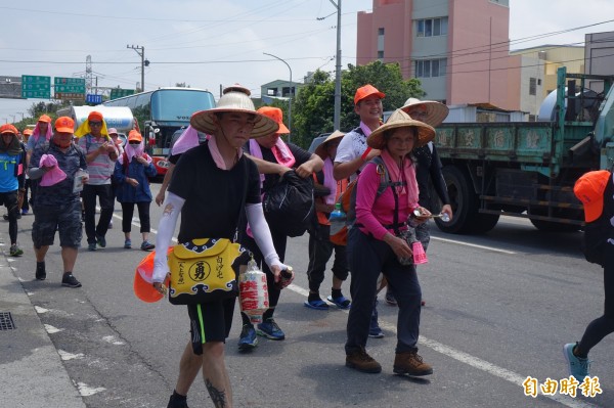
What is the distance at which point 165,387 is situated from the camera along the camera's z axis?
16.7 ft

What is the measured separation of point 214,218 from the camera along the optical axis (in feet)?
13.0

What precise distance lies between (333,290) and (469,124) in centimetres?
669

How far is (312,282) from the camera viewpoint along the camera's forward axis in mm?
7395

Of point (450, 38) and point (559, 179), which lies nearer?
point (559, 179)

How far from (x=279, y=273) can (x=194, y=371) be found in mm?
686

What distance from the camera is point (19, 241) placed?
12.1 m

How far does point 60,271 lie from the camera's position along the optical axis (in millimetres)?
9438

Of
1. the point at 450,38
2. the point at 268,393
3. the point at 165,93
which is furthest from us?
the point at 450,38

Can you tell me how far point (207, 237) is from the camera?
395 cm

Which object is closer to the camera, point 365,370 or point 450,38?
point 365,370

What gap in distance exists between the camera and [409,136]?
515cm

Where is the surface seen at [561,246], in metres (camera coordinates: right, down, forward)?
(4.05, 0.68, 12.30)

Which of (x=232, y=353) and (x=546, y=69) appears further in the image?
(x=546, y=69)

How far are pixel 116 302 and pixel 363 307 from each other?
3.40 metres

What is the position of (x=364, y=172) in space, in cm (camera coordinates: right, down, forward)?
(38, -21, 512)

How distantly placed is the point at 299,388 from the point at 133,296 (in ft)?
11.1

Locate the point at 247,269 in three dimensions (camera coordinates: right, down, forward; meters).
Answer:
(-0.31, 0.34, 4.04)

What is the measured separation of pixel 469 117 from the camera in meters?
25.6

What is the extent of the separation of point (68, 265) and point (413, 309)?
465cm

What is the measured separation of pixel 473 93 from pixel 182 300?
55.1 m

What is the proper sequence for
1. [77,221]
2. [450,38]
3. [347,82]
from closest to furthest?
[77,221] → [347,82] → [450,38]

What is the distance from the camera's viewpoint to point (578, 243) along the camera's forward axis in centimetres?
1270
